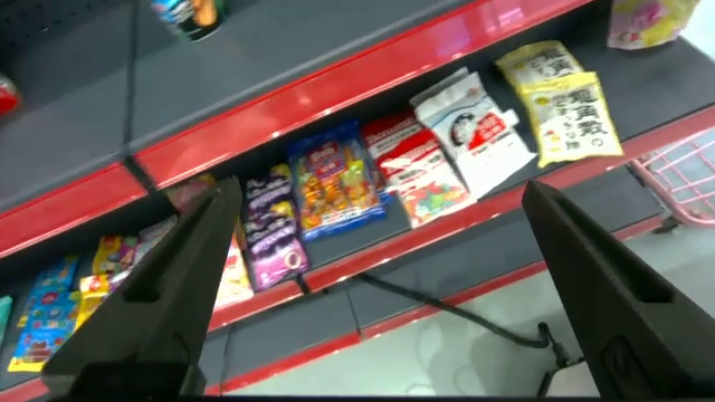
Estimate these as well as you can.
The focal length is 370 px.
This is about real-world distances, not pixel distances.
Can you measure the point at [602, 89] to the point at [326, 59]?
64.4 centimeters

Guess how far the point at [326, 59] is from the lens.
32.7 centimeters

Need depth of the point at [69, 158] from the camera.
36.8 centimeters

Tell me how far into the scene the point at [673, 187] sits, measured from the camera.
107.8 centimeters

I need the depth offset of the point at [602, 89] relative to the point at [91, 198], please.
35.2 centimeters

The point at [660, 265] is it farther from camera than the point at [445, 228]? Write 1 for yes and 0 for no.
1

